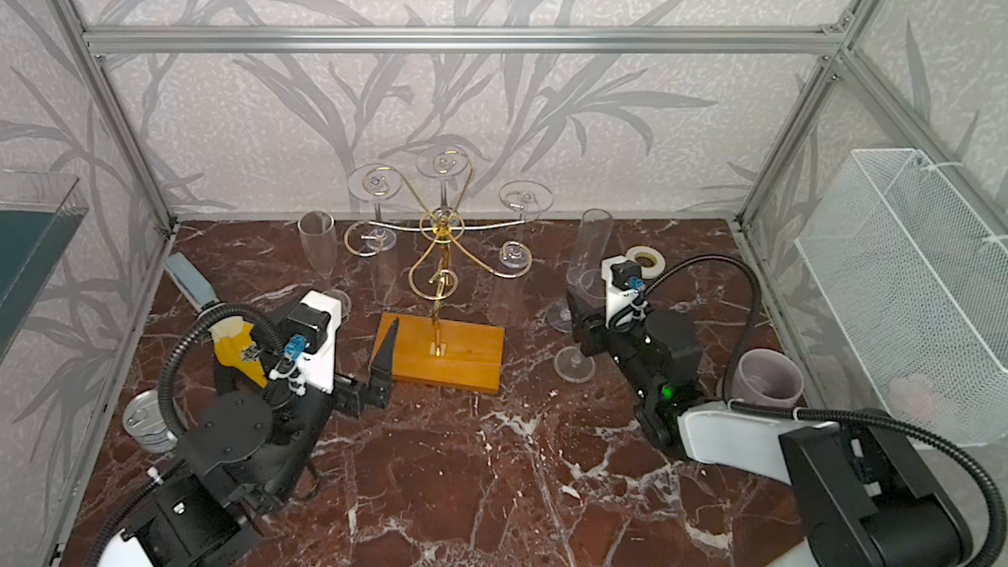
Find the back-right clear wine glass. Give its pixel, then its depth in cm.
(526, 199), 80.2 cm
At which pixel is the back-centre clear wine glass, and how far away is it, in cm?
(448, 165), 82.6 cm
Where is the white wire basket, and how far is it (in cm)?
(980, 349), 61.6 cm
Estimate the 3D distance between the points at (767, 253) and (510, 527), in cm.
78.3
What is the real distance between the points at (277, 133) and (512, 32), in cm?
45.7
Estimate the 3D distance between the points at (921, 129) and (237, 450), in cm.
95.1
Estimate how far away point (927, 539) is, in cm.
45.8
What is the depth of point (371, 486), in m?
0.894
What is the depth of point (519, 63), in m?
1.033
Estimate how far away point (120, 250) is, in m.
1.128
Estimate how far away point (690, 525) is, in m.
0.853
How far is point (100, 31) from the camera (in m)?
0.958
